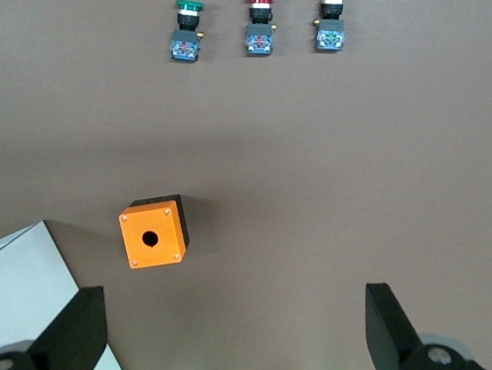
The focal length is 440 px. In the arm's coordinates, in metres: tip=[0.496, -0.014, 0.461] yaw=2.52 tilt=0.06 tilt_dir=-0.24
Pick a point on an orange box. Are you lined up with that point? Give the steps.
Orange box: pixel (153, 221)
Going straight down, the gripper lands at: (271, 127)
Offset right in the image ≈ -0.156 m
Offset up in the image ≈ -0.115 m
Image right, in the arm's axes = (cos(yaw), sin(yaw)) = (cos(2.52), sin(2.52)) = (-0.813, 0.582)
Image up, in the arm's axes = (-sin(yaw), cos(yaw)) = (-0.582, -0.813)
Move = offset right × image right + offset up × image up = -0.156 × (-0.813, 0.582) + (-0.115) × (-0.582, -0.813) = (0.194, 0.003) m
Target = tip + move = (0.496, -0.014) + (0.194, 0.003) = (0.690, -0.011) m
Distance to move = √(0.194² + 0.003²) = 0.194 m
Lined up (within 0.02 m)? 0.194 ≥ 0.02, so no
